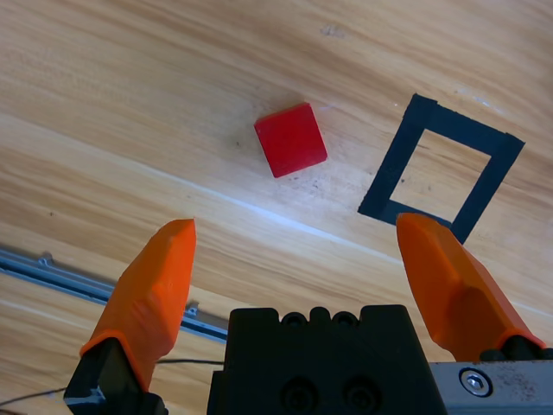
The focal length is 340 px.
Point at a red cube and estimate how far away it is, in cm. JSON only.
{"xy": [289, 139], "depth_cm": 23.1}
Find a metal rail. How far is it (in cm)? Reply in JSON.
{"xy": [53, 268], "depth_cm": 29.8}
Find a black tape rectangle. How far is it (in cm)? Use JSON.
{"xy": [396, 155], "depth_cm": 27.5}
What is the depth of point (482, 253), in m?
0.303
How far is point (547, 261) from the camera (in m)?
0.306
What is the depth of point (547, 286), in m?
0.315
